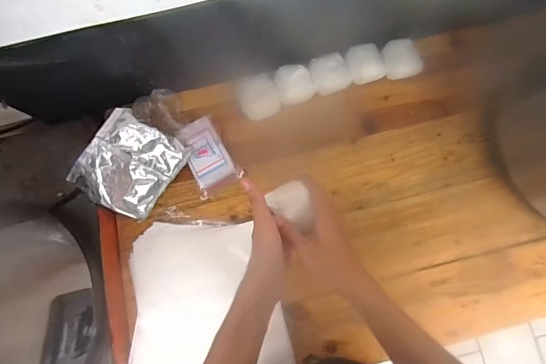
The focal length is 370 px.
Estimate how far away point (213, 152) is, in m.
0.72
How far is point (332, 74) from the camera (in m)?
0.74
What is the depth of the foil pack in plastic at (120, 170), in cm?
68.5
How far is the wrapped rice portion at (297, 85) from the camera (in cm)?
75.1
